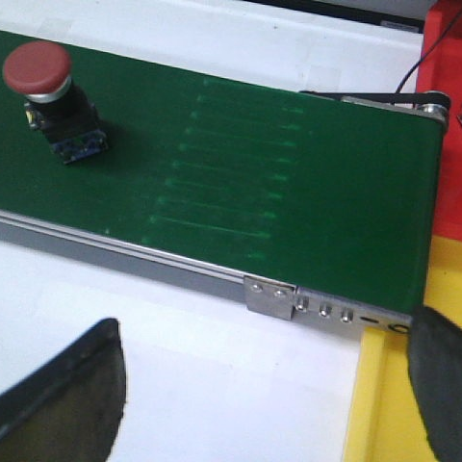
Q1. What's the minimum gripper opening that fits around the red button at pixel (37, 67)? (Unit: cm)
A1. About 3.8 centimetres, judging by the image.

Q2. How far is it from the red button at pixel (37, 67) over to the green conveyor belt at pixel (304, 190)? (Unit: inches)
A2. I'd say 7.1 inches.

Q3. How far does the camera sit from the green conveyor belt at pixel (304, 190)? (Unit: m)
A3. 0.324 metres or so.

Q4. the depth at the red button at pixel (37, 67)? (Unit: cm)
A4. 28.2 centimetres or so.

